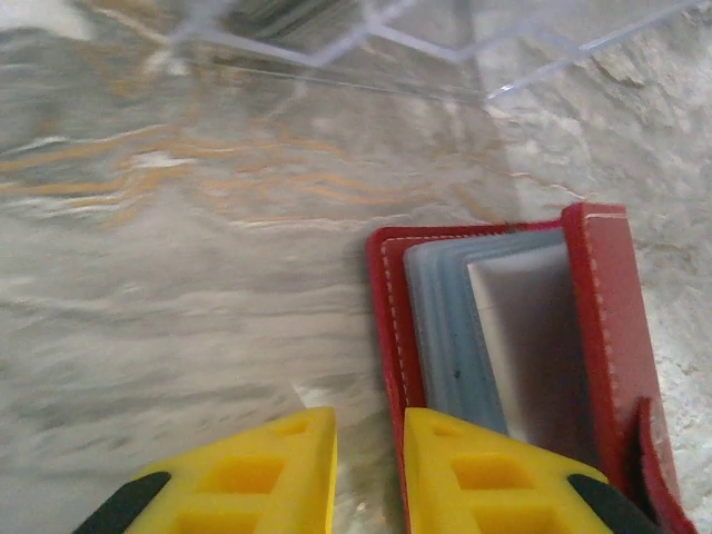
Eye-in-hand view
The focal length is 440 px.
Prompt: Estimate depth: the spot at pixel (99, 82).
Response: 0.084 m

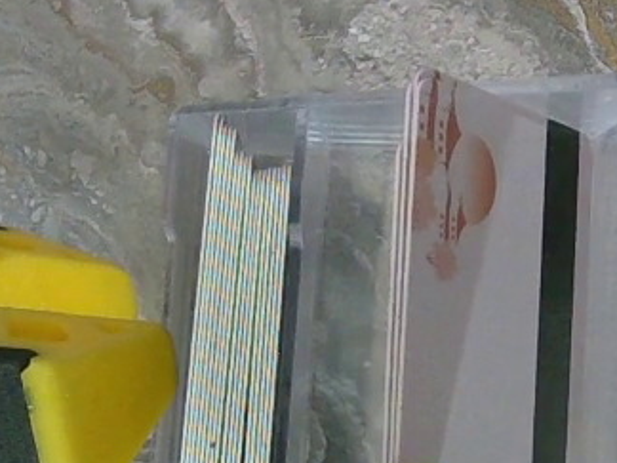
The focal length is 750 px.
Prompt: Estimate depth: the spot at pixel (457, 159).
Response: 0.103 m

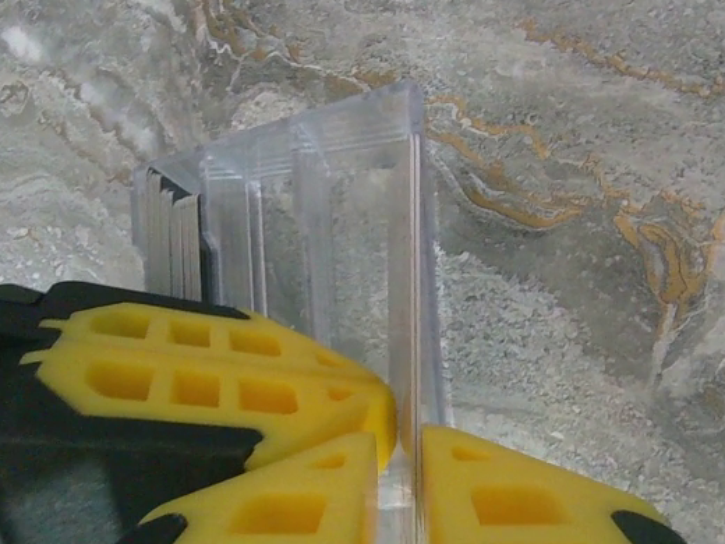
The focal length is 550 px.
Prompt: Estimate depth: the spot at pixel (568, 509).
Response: 0.065 m

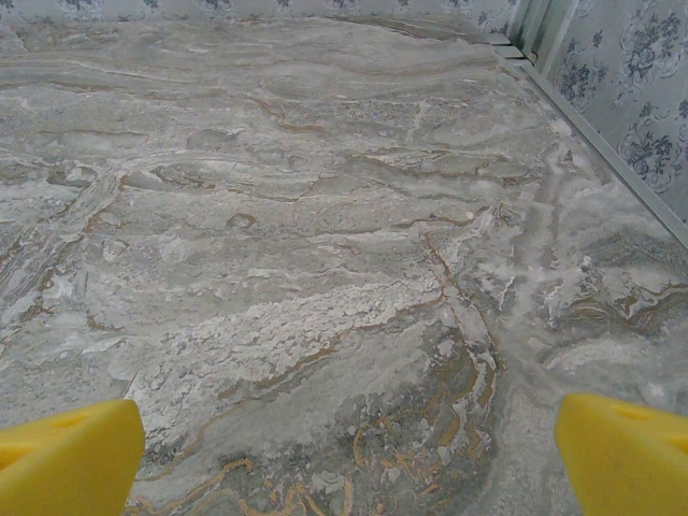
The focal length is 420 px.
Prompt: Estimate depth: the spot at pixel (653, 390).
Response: 0.172 m

